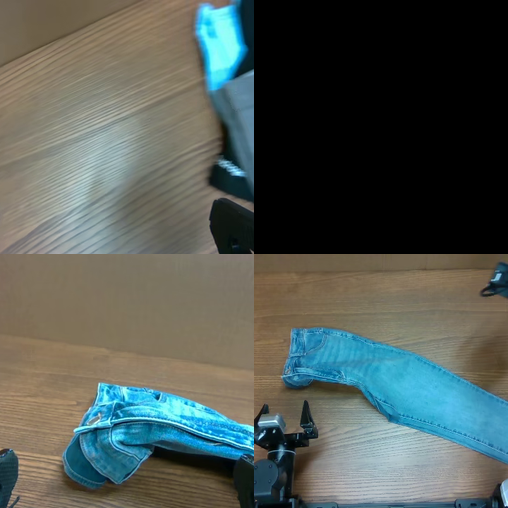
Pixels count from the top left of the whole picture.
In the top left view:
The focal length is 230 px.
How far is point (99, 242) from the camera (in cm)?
30.7
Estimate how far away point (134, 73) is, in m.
0.355
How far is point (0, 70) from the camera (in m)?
0.375
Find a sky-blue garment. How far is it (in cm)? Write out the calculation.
Location: (221, 42)
Edges: (200, 48), (242, 39)
Apparent span = sqrt((242 - 200)^2 + (48 - 39)^2) = 43 px
Actual span ≈ 6.1 cm
Depth = focal length * actual span / apparent span = 230 * 6.1 / 43 = 32.6 cm
